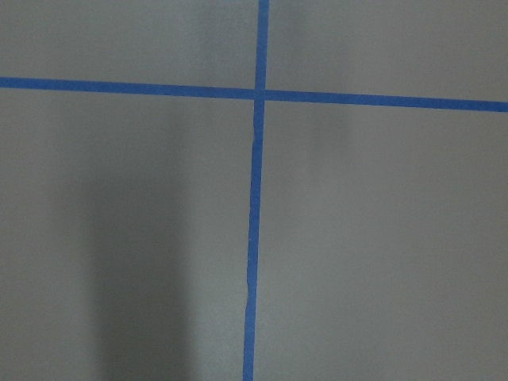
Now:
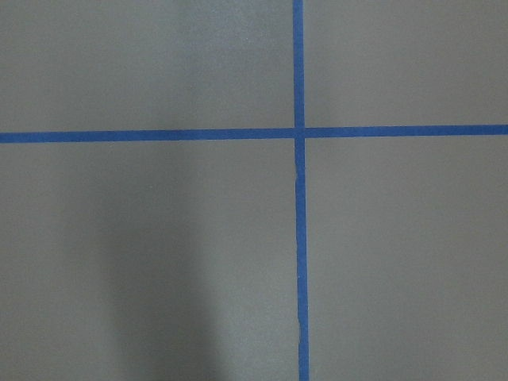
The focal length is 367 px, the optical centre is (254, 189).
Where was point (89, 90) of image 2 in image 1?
[49, 36]
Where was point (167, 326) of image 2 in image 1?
[115, 279]
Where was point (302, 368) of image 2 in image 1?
[247, 330]
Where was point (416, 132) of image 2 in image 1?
[377, 102]
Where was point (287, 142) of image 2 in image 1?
[247, 103]
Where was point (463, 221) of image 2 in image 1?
[418, 194]
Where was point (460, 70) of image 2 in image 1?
[426, 42]
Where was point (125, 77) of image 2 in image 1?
[86, 26]
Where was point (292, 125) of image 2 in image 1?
[253, 86]
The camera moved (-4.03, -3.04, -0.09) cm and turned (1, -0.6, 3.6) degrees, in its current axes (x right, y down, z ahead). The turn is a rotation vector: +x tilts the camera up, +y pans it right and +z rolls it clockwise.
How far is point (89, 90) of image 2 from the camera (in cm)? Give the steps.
In image 1: (49, 36)
Lens distortion: small
With the camera's turn undone = (49, 36) rotated by (-1, 0.6, -3.6) degrees = (47, 57)
Disparity in x = 47 - 89 = -42 px
Pixels from centre = 47 - 254 = -207 px
Depth = (focal length × move right - pixels from centre × move ahead) / disparity = (367 × (-4.03) - (-207) × (-0.09)) / (-42) = (-1479.01 - 18.63) / (-42) = -1497.64 / (-42) = 35.7 cm
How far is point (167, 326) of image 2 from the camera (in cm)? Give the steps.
In image 1: (115, 279)
Lens distortion: small
With the camera's turn undone = (115, 279) rotated by (-1, 0.6, -3.6) degrees = (125, 294)
Disparity in x = 125 - 167 = -42 px
Pixels from centre = 125 - 254 = -129 px
Depth = (focal length × move right - pixels from centre × move ahead) / disparity = (367 × (-4.03) - (-129) × (-0.09)) / (-42) = (-1479.01 - 11.61) / (-42) = -1490.62 / (-42) = 35.5 cm
